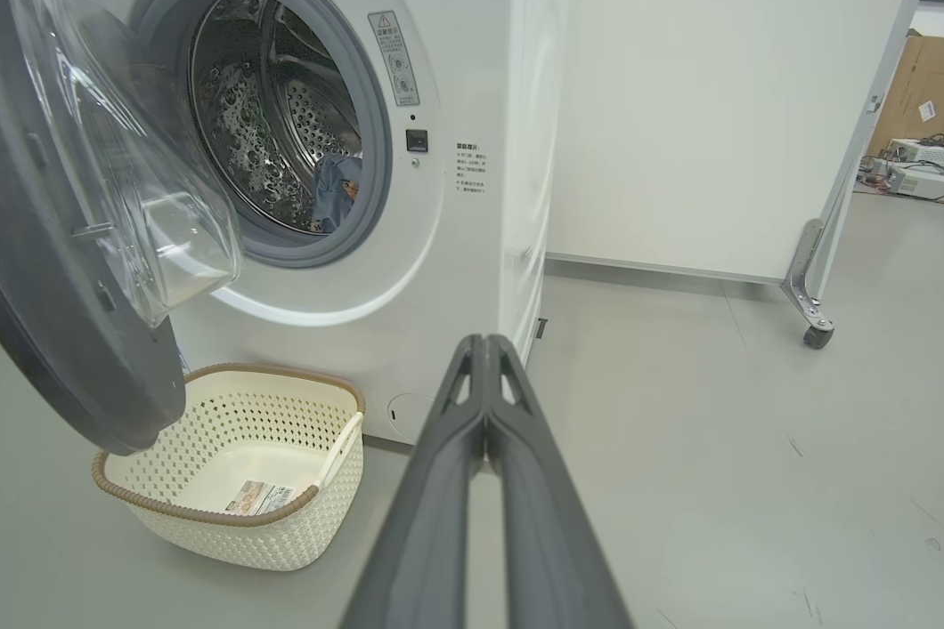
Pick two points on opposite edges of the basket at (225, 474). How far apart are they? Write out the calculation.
Physical size ≈ 25.7 cm
Edges: (207, 555), (251, 365)
Size in pixels = √((251 - 207)² + (555 - 365)²) = 195 px
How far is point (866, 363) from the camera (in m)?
0.892
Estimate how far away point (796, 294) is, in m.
1.007
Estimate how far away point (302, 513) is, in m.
0.467
